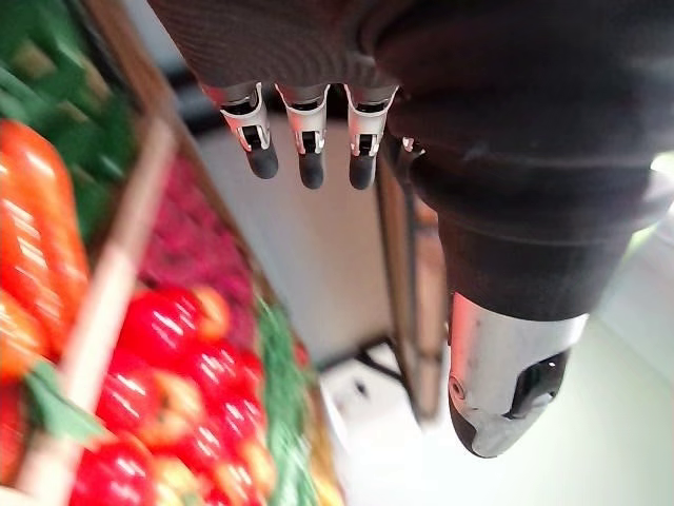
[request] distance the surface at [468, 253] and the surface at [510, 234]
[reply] 0.013 m
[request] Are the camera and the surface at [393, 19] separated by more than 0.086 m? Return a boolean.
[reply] False
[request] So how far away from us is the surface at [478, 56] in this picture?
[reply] 0.048 m
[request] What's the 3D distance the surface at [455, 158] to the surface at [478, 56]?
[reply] 0.018 m
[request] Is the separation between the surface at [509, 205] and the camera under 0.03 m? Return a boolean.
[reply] False
